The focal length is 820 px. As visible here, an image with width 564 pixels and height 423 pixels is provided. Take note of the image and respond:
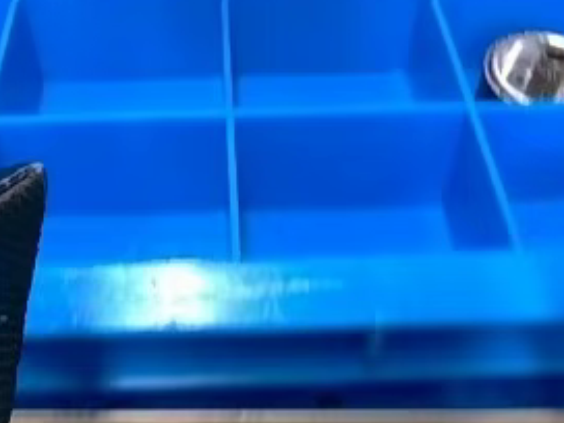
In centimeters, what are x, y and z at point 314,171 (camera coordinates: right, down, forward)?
(0.7, -0.9, 18.6)

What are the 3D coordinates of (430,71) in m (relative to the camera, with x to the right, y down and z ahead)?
(0.038, -0.036, 0.207)

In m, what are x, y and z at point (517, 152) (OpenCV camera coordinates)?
(0.054, -0.014, 0.188)

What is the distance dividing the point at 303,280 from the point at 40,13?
0.368 ft

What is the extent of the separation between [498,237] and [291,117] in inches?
1.91

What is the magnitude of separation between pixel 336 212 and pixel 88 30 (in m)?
0.079

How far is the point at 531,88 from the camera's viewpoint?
20.2cm

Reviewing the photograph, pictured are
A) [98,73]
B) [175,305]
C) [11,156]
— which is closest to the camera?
[175,305]

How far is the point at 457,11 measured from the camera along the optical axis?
0.685 feet

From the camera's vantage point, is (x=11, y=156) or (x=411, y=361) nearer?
(x=411, y=361)

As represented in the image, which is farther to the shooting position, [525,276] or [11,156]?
[11,156]

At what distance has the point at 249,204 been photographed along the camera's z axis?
192 mm

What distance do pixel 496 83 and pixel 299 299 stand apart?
9.9 cm

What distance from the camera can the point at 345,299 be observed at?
0.429ft

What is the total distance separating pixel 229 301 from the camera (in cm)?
12.9

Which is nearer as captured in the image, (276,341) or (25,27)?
(276,341)

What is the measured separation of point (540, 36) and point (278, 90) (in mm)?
68

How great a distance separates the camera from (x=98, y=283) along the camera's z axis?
0.426 feet

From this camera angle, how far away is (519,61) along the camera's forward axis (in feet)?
0.668

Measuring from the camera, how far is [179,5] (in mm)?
203

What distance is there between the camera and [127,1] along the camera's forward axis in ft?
0.660

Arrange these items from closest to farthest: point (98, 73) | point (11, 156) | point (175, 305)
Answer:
1. point (175, 305)
2. point (11, 156)
3. point (98, 73)

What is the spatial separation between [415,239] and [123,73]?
8.8 cm
